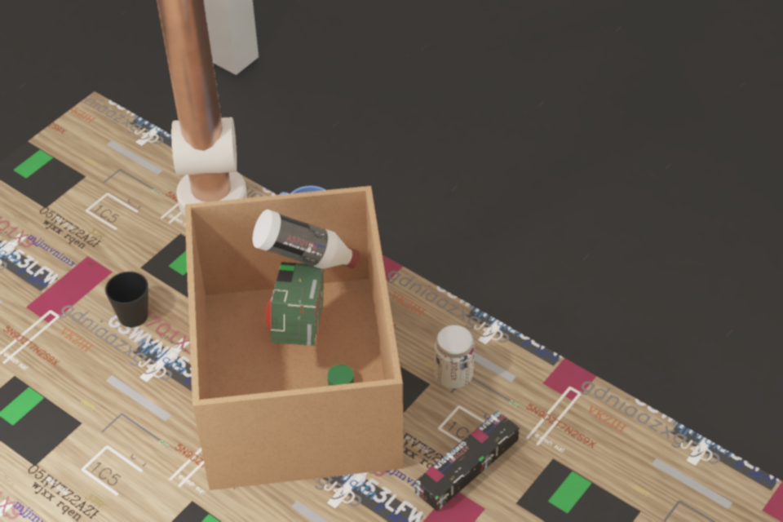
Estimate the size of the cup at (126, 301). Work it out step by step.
Real size ≈ 9.1 cm
Opposite edges: (126, 272), (126, 326)
Size in the image = 326 - 272 = 54 px
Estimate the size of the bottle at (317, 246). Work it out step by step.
Real size ≈ 17.6 cm
Opposite edges: (255, 226), (358, 260)
Size in the image = √((358 - 255)² + (260 - 226)²) = 108 px
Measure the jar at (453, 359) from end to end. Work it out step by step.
Real size ≈ 10.3 cm
Opposite edges: (453, 387), (455, 325)
Size in the image = √((455 - 453)² + (387 - 325)²) = 62 px
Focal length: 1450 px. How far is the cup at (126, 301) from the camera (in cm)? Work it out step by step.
Distance = focal length · real size / size in the image = 1450 · 9.1 / 54 = 244.4 cm
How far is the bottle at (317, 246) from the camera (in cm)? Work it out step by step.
Distance = focal length · real size / size in the image = 1450 · 17.6 / 108 = 236.3 cm
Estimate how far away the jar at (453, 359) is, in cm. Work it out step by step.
Distance = focal length · real size / size in the image = 1450 · 10.3 / 62 = 240.9 cm
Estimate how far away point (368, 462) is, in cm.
221.3
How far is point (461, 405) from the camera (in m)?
2.315
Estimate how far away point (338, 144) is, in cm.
379.9
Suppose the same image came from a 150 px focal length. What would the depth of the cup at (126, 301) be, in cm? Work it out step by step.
Distance = focal length · real size / size in the image = 150 · 9.1 / 54 = 25.3 cm
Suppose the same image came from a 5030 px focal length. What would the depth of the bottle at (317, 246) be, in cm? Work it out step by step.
Distance = focal length · real size / size in the image = 5030 · 17.6 / 108 = 819.7 cm
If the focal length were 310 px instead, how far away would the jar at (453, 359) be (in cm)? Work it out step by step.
Distance = focal length · real size / size in the image = 310 · 10.3 / 62 = 51.5 cm
